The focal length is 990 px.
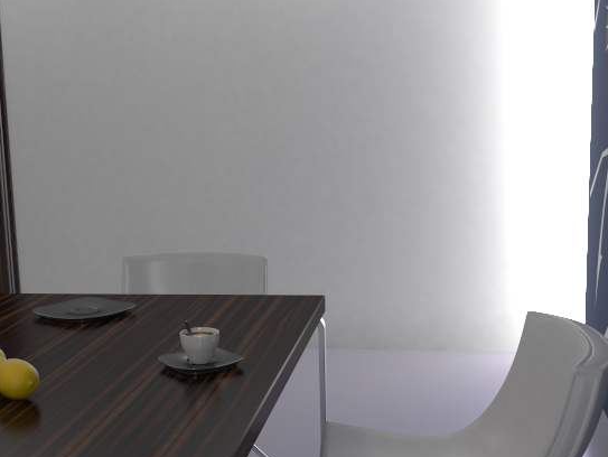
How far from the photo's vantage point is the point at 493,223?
506cm

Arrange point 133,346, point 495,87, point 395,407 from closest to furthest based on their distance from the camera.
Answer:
point 133,346
point 395,407
point 495,87

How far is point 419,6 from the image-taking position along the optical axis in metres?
4.96

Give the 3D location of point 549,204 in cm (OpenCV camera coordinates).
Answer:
(119, -11, 501)

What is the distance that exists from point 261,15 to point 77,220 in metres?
1.47

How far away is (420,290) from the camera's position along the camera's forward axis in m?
5.15

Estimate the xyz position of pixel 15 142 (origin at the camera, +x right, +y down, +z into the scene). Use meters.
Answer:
(-1.58, -0.47, 5.34)

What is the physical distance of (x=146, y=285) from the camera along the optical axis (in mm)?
3381

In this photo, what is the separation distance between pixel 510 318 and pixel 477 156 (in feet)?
2.74

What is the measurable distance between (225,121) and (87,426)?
362 centimetres

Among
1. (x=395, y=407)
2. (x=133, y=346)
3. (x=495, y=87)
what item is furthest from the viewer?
(x=495, y=87)

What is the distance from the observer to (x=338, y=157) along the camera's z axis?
16.8 ft

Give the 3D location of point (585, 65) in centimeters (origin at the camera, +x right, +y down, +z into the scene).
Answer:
(132, -77, 490)

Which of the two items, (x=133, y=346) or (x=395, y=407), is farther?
(x=395, y=407)

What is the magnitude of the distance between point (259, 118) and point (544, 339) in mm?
3045

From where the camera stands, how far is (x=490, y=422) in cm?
240

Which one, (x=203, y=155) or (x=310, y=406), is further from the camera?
(x=203, y=155)

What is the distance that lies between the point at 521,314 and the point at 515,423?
2.84 meters

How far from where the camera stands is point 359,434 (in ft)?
7.97

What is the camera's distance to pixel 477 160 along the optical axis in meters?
5.03

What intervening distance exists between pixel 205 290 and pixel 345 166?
1893mm

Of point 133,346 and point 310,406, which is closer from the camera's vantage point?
point 133,346

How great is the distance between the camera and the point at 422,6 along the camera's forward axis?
4.96m
